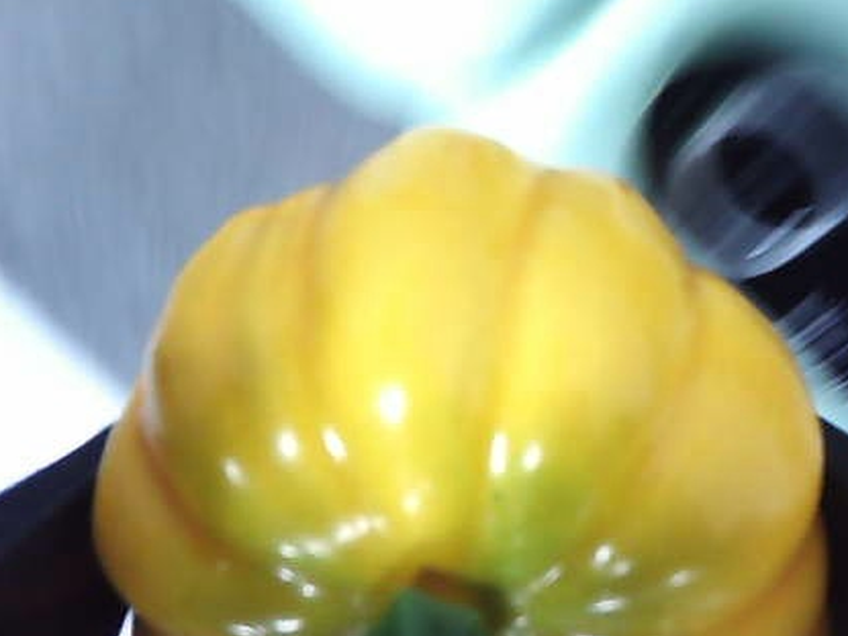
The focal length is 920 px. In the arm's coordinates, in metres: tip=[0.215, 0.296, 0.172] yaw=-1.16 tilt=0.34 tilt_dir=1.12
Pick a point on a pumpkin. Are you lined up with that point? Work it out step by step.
Pumpkin: pixel (466, 438)
Where the gripper would land: (469, 429)
Gap right in the picture ≈ 0.009 m
Gap up in the picture ≈ 0.016 m
Picture right, in the arm's axes = (cos(yaw), sin(yaw)) = (cos(-1.16), sin(-1.16)) = (0.399, -0.917)
Picture up, in the arm's axes = (-sin(yaw), cos(yaw)) = (0.917, 0.399)
Move = gap right · picture right + gap up · picture up = 0.009 · (0.399, -0.917) + 0.016 · (0.917, 0.399) = (0.018, -0.002) m
Goal = tip + move = (0.215, 0.296) + (0.018, -0.002) = (0.233, 0.294) m
Length of the move = √(0.018² + (-0.002)²) = 0.018 m
Lined up (within 0.02 m)? 0.018 < 0.02, so yes
